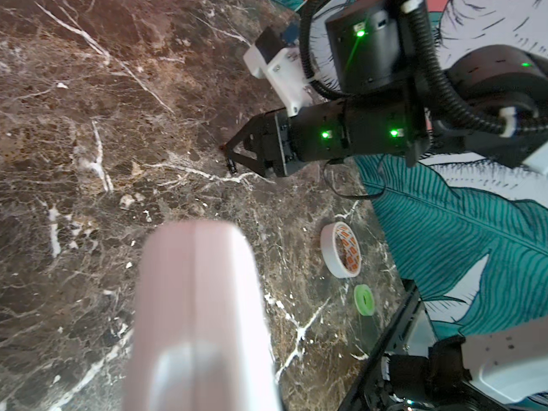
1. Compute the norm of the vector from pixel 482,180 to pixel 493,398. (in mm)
415mm
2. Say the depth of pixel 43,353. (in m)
0.181m
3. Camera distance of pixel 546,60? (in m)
0.258m
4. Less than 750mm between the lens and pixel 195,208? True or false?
true
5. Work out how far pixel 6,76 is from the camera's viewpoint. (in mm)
200mm
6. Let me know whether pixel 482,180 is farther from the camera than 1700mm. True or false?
false
